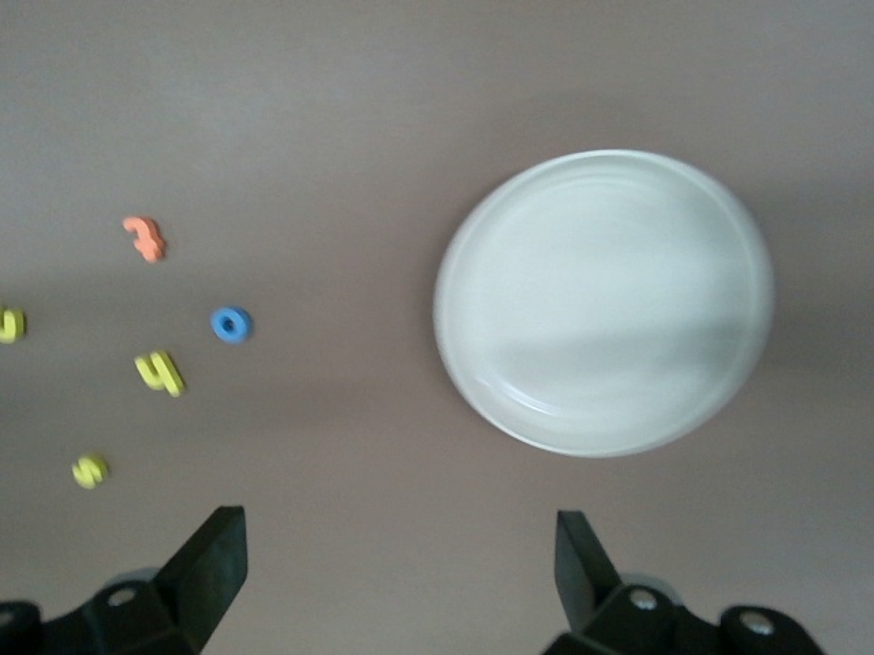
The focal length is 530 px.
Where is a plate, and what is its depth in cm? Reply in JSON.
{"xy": [605, 292], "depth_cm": 34.1}
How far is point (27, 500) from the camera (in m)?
0.46
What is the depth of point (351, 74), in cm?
31.9
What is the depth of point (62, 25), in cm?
32.7
